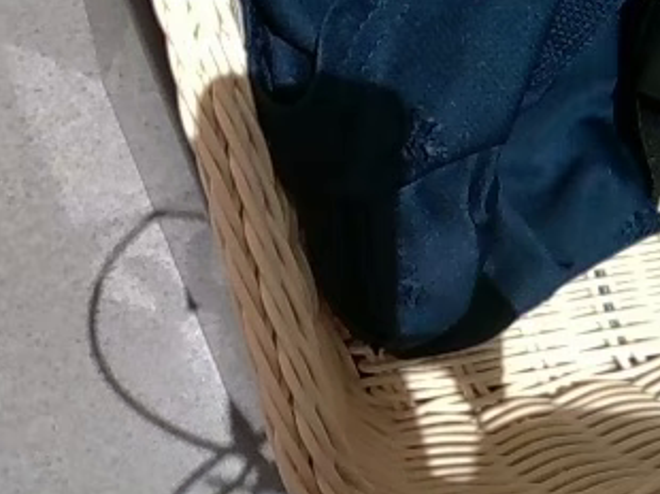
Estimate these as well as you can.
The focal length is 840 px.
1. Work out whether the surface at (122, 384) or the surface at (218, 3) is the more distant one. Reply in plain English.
The surface at (122, 384) is deeper.
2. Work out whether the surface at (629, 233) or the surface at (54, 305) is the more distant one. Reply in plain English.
The surface at (54, 305) is deeper.
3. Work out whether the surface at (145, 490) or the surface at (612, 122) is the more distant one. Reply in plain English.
The surface at (145, 490) is deeper.
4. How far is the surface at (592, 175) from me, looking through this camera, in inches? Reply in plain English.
Estimated at 10.5 inches.
